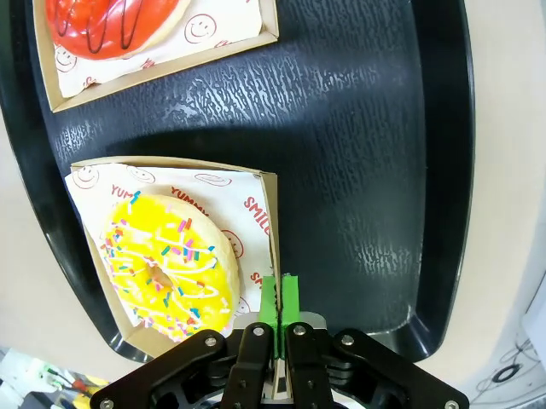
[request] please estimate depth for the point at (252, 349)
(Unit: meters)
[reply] 0.092
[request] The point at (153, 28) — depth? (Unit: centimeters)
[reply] 11.7
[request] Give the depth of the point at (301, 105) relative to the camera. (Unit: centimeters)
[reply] 15.8
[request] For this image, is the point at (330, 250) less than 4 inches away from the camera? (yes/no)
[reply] No.
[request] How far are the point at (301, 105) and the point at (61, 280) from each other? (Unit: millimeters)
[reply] 283
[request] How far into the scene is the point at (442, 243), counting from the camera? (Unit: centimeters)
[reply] 17.0
